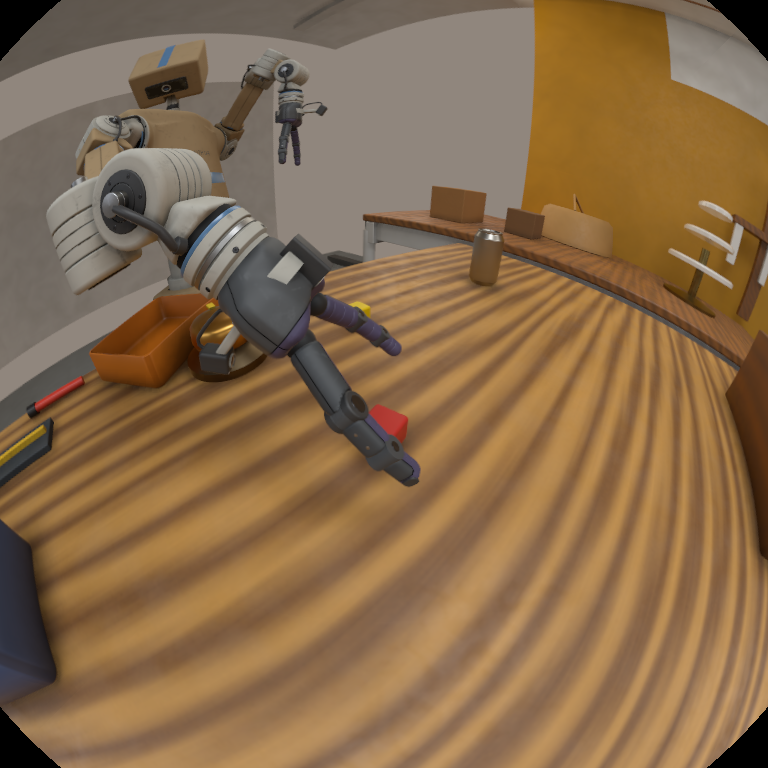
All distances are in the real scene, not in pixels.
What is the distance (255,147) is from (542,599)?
5.541 metres

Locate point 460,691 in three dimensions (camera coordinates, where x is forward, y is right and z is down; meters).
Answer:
(0.116, 0.049, 0.195)

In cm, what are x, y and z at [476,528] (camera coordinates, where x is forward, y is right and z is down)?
(21.6, 7.4, 11.6)

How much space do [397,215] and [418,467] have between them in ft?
5.117

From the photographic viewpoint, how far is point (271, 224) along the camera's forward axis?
446.0 cm

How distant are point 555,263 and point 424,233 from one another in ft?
2.039

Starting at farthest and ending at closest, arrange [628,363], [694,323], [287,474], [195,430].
[694,323]
[628,363]
[195,430]
[287,474]

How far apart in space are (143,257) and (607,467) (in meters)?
5.038

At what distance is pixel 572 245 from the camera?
4.156 ft

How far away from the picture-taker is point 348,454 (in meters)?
0.274

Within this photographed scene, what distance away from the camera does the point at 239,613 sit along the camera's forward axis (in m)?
0.151

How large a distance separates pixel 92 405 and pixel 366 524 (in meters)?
0.424

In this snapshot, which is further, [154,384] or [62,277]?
[62,277]

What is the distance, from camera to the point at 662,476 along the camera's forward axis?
0.785 ft

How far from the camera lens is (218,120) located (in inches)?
108.66

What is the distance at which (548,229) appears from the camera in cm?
134.6

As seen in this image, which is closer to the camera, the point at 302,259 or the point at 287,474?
the point at 302,259

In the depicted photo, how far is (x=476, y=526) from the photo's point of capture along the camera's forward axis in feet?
0.715

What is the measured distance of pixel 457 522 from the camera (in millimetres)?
221

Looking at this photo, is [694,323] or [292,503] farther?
[694,323]

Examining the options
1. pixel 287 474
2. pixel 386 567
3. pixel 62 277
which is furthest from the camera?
pixel 62 277

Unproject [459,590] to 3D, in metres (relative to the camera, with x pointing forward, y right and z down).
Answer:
(0.176, 0.054, 0.147)

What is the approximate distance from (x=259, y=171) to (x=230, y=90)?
61.41 inches
